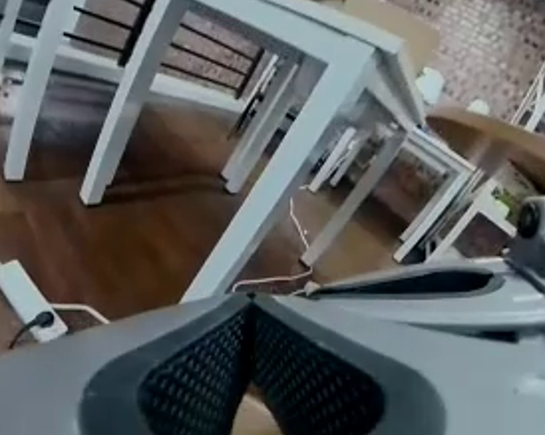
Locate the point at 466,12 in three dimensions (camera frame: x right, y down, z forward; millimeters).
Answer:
(1681, -1605, 1901)

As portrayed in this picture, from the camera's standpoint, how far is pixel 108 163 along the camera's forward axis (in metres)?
0.773

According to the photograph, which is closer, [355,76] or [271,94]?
[355,76]

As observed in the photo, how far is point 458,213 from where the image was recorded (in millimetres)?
2213

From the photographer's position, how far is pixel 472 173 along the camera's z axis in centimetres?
210.4

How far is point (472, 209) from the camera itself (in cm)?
168.9

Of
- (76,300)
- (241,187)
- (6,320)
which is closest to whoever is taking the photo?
(6,320)

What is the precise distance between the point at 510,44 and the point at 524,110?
55.7 cm

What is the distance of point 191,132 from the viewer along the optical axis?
5.848ft

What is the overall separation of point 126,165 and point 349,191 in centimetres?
196.0

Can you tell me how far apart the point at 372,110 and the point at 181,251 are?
0.702 metres

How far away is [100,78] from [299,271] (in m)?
1.720

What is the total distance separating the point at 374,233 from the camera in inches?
83.95

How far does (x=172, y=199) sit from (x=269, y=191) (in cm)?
74.8

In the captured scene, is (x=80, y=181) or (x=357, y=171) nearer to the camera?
(x=80, y=181)

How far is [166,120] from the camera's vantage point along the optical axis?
1708mm

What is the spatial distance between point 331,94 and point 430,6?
2625mm

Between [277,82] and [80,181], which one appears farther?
[277,82]

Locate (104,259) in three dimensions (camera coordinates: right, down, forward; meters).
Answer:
(-0.440, 0.126, 0.737)

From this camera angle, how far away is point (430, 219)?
6.189 feet

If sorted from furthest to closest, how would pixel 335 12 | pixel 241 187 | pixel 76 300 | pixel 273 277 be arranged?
1. pixel 241 187
2. pixel 273 277
3. pixel 76 300
4. pixel 335 12

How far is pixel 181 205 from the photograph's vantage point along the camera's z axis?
1.130 m

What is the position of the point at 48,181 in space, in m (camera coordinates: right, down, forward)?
(-0.694, -0.084, 0.787)
